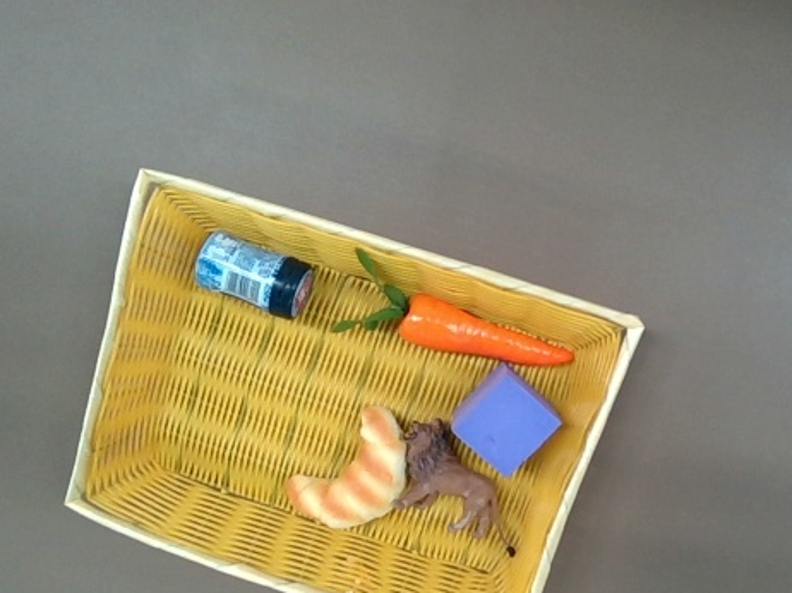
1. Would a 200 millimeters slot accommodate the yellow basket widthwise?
no
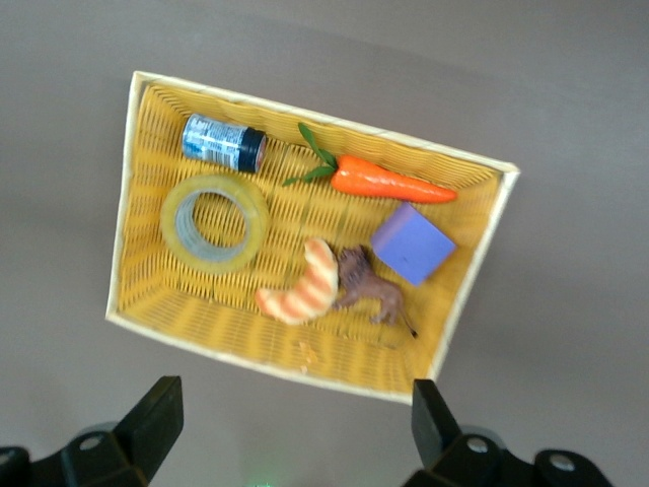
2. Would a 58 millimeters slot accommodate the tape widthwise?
no
